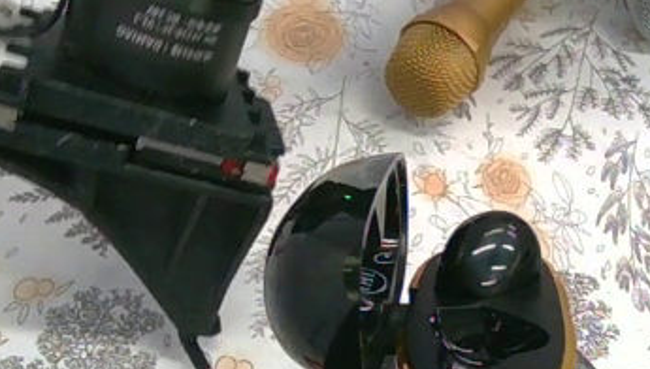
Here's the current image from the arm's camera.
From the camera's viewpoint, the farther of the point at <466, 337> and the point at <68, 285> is the point at <68, 285>.
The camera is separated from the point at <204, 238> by 32.1 cm.
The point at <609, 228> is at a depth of 40.3 cm.
